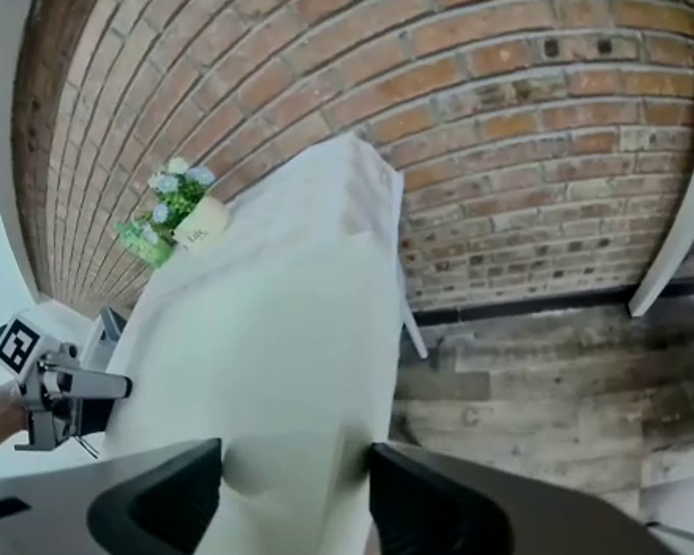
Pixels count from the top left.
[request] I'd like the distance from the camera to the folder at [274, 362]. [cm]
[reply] 9.7
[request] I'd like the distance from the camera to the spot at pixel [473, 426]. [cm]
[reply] 67.2
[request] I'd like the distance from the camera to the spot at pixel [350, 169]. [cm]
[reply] 34.2
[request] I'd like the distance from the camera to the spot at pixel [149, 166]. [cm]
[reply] 46.9
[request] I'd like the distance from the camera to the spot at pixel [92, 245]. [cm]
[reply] 69.9
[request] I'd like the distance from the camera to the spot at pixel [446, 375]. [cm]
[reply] 81.1
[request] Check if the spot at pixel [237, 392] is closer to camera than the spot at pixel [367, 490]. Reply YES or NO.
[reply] NO
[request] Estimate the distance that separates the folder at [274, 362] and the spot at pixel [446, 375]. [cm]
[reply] 87.4
